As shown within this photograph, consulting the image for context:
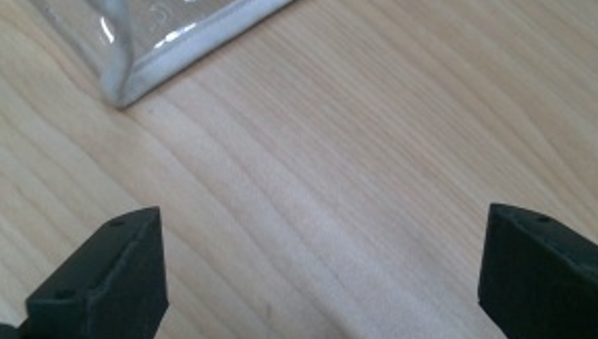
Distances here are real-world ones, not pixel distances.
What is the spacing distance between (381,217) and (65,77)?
0.115 meters

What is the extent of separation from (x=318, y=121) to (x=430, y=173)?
0.044m

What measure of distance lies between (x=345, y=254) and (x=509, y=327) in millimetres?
62

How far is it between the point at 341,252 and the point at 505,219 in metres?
0.063

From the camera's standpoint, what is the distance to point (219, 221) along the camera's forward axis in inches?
5.45

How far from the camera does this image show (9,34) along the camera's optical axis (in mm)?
154

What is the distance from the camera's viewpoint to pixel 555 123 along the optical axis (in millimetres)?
189

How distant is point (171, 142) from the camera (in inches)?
5.81

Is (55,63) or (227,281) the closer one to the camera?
(227,281)

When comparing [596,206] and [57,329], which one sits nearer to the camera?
[57,329]

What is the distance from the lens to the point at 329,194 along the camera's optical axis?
0.151 meters

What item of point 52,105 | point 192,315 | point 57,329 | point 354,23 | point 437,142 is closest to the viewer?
point 57,329

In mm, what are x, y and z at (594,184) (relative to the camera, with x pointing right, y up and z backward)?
(115, -6, -178)

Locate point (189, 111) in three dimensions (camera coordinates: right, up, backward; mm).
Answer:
(-37, 20, -155)

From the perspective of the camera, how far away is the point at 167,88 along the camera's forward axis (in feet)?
0.515

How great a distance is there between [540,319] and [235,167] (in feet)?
0.323

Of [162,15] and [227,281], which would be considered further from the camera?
[162,15]

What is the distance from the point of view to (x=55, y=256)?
12.4cm

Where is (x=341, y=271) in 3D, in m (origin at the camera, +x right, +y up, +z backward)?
(0.013, -0.032, -0.139)

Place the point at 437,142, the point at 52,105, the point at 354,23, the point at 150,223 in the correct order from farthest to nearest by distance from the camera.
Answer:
1. the point at 354,23
2. the point at 437,142
3. the point at 52,105
4. the point at 150,223

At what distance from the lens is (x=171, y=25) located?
170 millimetres

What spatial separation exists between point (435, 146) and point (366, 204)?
39 millimetres

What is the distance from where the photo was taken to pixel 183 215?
13.7cm
